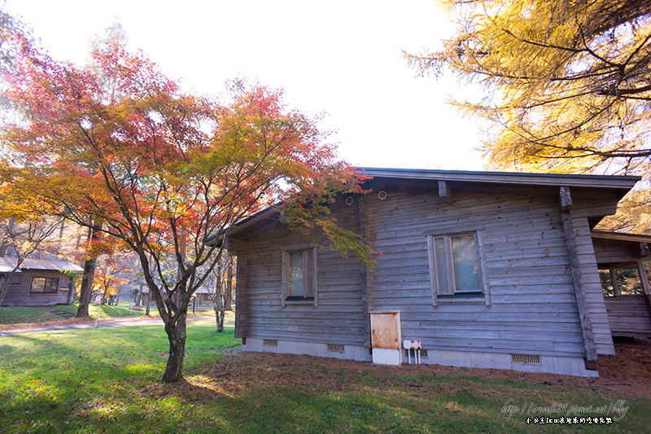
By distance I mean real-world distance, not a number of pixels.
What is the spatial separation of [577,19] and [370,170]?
4.89 m

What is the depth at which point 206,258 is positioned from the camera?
6508 millimetres

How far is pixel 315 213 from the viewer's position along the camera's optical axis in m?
8.47

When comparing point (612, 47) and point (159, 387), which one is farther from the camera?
point (612, 47)

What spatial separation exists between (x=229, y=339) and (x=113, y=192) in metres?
8.88

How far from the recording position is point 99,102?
5.98 m

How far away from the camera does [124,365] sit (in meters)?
7.59

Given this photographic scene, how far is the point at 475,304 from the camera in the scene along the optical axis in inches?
286

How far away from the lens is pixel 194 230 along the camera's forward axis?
30.2 ft

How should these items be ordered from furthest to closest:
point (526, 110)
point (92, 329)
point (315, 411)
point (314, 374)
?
point (92, 329), point (526, 110), point (314, 374), point (315, 411)

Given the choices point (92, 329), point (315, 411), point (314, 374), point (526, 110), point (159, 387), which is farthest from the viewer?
point (92, 329)

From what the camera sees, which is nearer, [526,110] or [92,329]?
[526,110]

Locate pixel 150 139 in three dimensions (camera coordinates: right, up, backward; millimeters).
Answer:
(-3668, 1617, -6578)

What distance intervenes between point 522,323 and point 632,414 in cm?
247

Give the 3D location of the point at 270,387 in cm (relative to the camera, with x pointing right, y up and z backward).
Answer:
(-105, -324, -599)

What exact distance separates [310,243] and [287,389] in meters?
4.65

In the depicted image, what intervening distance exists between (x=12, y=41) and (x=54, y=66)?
86 cm

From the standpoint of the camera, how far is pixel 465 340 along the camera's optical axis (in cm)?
721

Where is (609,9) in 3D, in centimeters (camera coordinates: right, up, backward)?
(524, 384, -582)

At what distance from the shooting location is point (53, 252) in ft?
70.2

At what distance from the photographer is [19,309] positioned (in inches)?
845

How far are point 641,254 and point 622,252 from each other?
779 mm

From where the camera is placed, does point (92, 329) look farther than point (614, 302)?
Yes
